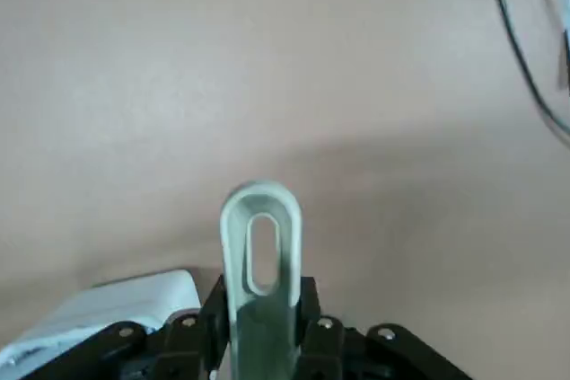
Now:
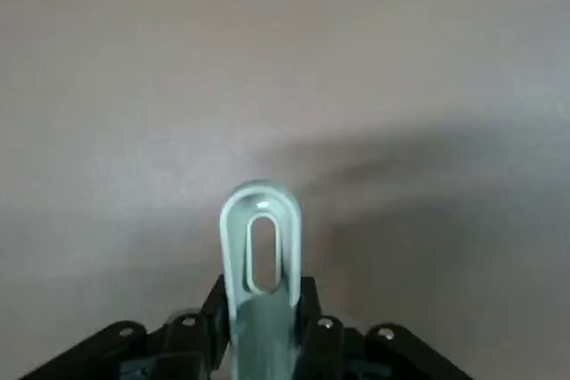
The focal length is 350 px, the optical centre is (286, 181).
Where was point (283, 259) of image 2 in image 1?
moved
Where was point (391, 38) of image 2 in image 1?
out of view
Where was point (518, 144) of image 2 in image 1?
out of view
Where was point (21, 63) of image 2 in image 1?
out of view
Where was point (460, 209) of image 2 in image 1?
out of view
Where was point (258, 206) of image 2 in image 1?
moved
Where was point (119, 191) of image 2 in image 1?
out of view
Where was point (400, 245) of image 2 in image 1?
out of view
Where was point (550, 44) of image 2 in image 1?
out of view
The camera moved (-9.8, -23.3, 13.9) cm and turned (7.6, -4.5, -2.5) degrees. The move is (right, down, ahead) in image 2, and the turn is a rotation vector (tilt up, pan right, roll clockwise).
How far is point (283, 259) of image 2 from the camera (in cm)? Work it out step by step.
Same point in image 1: it moved, so can't triangulate
Estimated depth: about 14.1 cm
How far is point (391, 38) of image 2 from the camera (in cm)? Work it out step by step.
Same point in image 1: out of view, so can't triangulate
Estimated depth: about 24.5 cm
